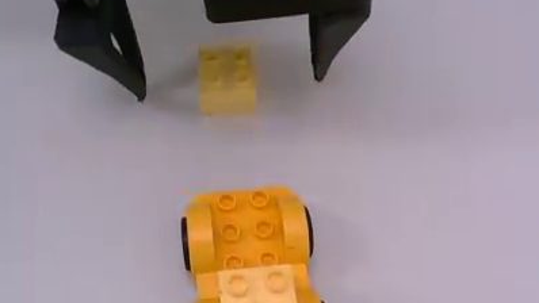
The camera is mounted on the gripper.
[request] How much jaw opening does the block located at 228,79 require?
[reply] Roughly 32 mm.
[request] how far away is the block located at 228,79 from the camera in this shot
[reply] 295 mm from the camera.
